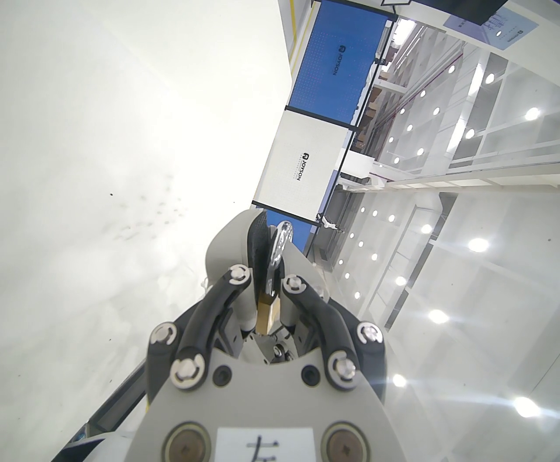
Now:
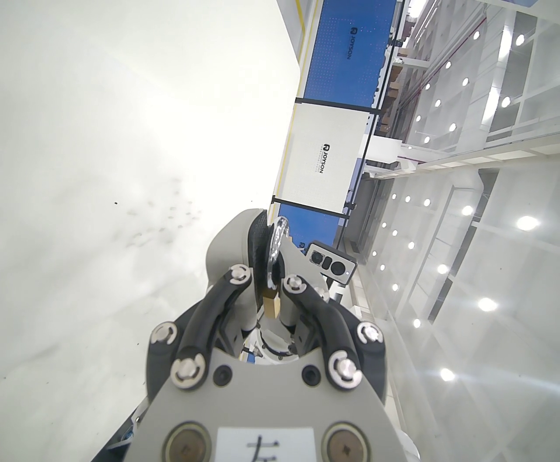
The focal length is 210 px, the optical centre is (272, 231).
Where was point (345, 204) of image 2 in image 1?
[318, 213]
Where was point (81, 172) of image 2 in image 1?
[83, 160]
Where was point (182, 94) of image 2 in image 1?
[186, 94]
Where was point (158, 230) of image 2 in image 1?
[146, 224]
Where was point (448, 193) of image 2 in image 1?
[410, 211]
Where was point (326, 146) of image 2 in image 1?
[305, 155]
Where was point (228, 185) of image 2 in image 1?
[215, 185]
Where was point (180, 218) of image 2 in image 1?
[167, 215]
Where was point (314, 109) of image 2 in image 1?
[298, 118]
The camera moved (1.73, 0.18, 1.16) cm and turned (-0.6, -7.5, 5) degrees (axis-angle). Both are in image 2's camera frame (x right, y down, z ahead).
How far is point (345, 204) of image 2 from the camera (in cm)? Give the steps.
Match in image 1: (318, 213)
Lens distortion: small
Without the rotation = (318, 213) rotated by (0.6, 7.5, -5) degrees = (346, 205)
Parallax in x = 346 - 345 = 1 px, too small to triangulate
Depth by eye ≈ 308.5 cm
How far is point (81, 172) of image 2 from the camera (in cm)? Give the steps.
Match in image 1: (83, 160)
Lens distortion: too large to triangulate
Depth by eye ≈ 12.8 cm
